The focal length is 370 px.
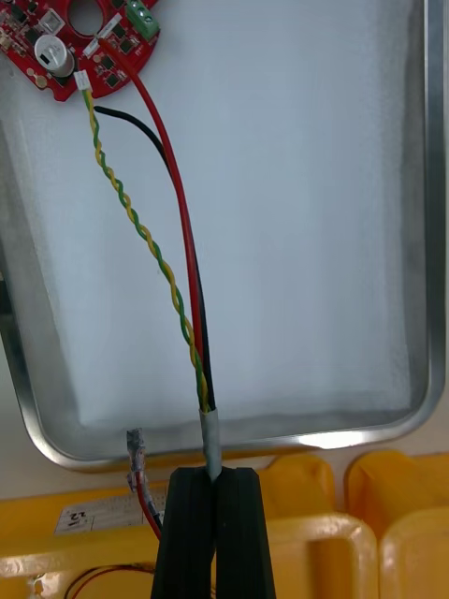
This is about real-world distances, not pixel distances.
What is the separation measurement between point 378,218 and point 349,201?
22mm

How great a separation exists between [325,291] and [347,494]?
153 millimetres

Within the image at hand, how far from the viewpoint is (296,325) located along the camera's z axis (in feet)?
0.79

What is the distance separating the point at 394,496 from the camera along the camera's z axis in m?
0.22

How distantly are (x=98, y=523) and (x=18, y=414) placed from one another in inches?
3.70

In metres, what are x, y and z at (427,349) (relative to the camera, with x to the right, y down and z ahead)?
(0.127, 0.030, 0.220)

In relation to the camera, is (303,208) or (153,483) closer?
(303,208)

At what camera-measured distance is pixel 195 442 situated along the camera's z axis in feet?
0.80

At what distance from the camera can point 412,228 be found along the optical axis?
0.23 m

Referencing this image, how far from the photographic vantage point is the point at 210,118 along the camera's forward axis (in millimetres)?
215

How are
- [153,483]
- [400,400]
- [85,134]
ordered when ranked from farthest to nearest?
[153,483], [400,400], [85,134]

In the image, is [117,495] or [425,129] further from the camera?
[117,495]

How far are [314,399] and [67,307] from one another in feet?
0.57

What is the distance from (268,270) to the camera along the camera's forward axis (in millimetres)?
234

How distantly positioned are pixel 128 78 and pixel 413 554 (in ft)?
1.27

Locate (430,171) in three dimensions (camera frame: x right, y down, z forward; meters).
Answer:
(0.116, -0.069, 0.198)

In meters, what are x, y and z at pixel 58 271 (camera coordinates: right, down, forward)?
(-0.099, -0.017, 0.232)

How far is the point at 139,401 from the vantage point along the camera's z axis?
25.0 centimetres

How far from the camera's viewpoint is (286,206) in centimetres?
22.6

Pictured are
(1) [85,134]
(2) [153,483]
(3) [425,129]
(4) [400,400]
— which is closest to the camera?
(3) [425,129]

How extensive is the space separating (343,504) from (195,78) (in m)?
0.31

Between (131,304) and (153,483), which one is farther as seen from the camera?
(153,483)

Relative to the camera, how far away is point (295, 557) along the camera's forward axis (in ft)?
0.92
